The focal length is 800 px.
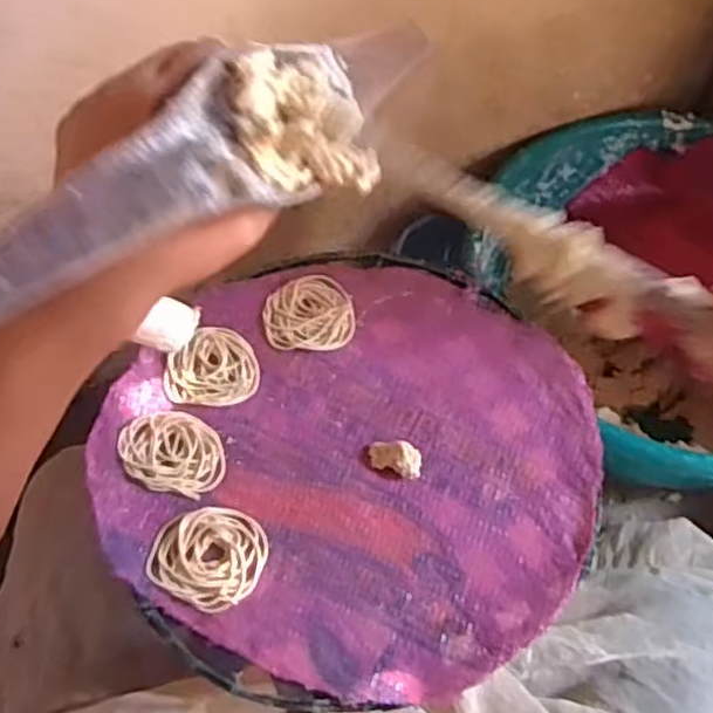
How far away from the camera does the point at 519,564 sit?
54.2 cm

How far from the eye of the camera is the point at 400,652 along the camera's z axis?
0.51 m

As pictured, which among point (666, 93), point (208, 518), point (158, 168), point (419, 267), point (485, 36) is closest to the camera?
point (158, 168)

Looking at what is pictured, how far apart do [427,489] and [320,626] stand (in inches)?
4.85

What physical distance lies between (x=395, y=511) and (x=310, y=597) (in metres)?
0.08

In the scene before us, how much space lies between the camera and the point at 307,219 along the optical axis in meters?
0.84

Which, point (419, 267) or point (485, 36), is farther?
point (485, 36)

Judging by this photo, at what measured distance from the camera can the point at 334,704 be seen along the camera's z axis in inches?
19.19

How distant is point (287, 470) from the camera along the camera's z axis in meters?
0.58

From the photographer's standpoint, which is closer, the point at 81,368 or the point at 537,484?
the point at 81,368

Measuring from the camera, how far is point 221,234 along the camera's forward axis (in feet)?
1.15

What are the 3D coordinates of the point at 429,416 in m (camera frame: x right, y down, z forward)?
(0.055, 0.046, 0.609)

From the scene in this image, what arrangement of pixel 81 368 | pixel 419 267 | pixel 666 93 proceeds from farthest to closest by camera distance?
1. pixel 666 93
2. pixel 419 267
3. pixel 81 368

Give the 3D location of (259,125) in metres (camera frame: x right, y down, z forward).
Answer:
(-0.038, -0.089, 0.310)

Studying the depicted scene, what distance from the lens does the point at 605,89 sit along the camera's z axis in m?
0.91

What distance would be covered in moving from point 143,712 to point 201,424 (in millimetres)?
198

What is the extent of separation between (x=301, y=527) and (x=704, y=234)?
0.61m

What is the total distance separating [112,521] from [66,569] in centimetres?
11.2

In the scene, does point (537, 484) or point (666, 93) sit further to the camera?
point (666, 93)

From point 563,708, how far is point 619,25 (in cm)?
67.0

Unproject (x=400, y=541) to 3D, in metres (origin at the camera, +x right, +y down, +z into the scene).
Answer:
(0.031, 0.128, 0.550)

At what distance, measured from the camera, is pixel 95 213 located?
0.843ft

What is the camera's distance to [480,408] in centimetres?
61.4
